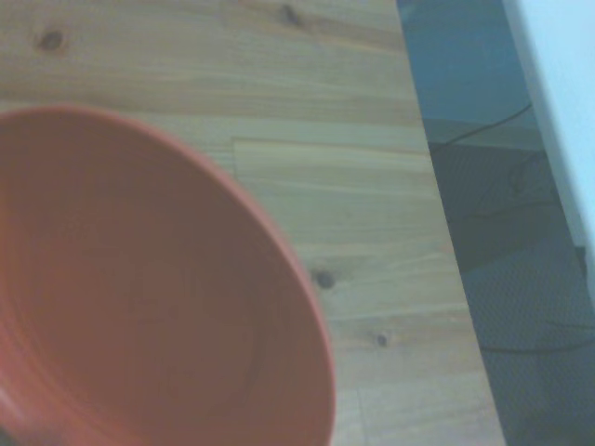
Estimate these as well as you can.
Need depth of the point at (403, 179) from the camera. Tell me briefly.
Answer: Roughly 48.3 centimetres from the viewpoint.
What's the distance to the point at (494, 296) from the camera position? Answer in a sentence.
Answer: The camera is 134.2 centimetres from the point at (494, 296).
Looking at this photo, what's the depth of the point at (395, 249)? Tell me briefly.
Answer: Looks like 45.4 centimetres.
